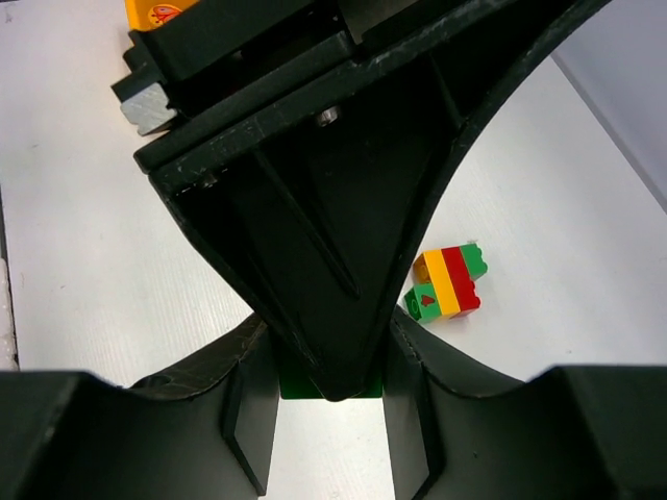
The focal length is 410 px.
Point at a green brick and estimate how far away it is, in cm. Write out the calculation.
Pixel: (471, 252)
Opposite edges: (469, 244), (480, 276)
Size in pixels = √((480 - 469)² + (276 - 244)²) = 34 px
Real size ≈ 3.3 cm
Depth = focal length · real size / size in pixels = 410 · 3.3 / 34 = 39.8 cm
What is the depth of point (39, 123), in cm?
43.7
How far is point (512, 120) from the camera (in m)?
0.515
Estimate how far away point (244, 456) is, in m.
0.090
